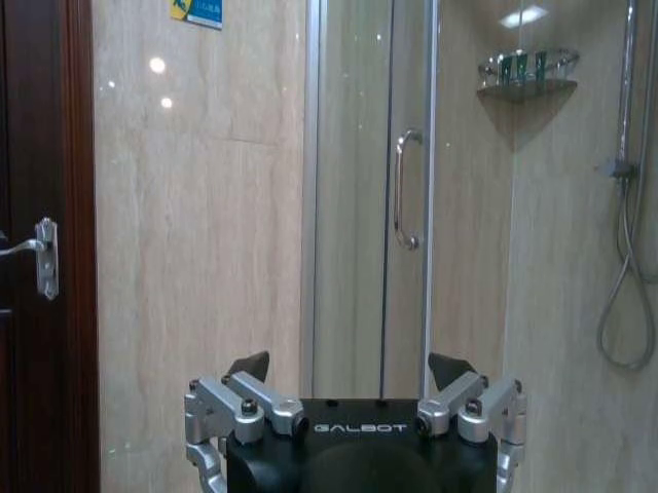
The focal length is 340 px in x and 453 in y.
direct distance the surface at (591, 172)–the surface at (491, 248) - 34.9cm
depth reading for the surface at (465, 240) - 120.5cm
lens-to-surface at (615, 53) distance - 99.0cm
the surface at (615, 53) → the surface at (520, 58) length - 25.5cm
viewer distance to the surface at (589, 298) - 103.6cm
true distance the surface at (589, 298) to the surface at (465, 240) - 39.0cm
